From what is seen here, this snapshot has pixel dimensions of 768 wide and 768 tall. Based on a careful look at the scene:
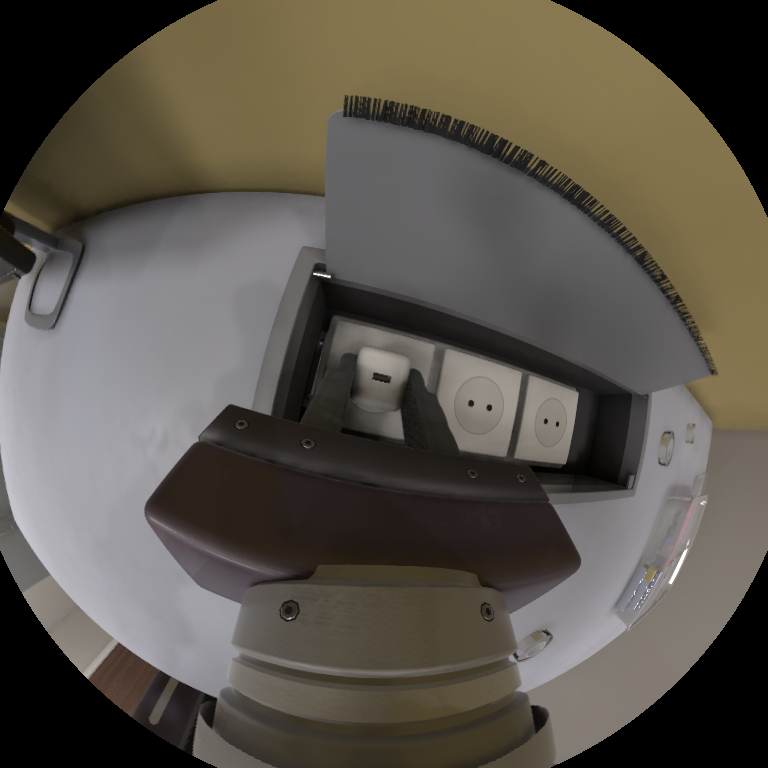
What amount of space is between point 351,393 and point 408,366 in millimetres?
41

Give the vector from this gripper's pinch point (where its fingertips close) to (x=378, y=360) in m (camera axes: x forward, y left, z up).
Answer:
(-0.024, 0.000, 0.009)

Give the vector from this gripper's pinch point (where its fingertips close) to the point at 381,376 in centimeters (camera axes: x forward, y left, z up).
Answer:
(-2.3, -0.2, -0.1)

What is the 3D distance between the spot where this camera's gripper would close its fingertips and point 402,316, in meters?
0.06

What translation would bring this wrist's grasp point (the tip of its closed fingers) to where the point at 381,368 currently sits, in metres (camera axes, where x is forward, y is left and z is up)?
(-0.024, -0.002, 0.004)

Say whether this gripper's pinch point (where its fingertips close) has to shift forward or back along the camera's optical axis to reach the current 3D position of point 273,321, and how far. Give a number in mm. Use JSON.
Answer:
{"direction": "back", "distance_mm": 51}

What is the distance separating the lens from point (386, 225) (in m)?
0.10

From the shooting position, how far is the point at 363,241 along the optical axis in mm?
113

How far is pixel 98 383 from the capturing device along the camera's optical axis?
110 mm

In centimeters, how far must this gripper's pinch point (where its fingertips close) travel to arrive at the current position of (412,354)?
3.5

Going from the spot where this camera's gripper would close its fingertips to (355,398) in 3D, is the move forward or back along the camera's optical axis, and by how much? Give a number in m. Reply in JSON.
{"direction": "back", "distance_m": 0.026}

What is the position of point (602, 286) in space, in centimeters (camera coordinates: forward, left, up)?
(9.1, -11.6, 5.2)

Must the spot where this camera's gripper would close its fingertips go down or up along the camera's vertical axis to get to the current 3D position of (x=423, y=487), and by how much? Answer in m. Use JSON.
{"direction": "down", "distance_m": 0.034}

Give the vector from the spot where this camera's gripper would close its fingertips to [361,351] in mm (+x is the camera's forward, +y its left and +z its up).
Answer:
(-22, 11, 15)

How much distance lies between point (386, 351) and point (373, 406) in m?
0.04

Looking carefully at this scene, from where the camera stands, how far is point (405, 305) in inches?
7.12

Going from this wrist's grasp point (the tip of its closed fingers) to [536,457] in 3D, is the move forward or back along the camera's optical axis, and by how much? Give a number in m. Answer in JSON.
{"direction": "forward", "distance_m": 0.027}

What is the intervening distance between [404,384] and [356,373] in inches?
1.26

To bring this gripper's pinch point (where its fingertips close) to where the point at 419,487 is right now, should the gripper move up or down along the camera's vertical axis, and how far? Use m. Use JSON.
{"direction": "down", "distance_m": 0.033}

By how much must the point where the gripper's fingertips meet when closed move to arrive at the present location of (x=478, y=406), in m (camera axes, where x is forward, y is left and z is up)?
(0.020, -0.085, -0.025)
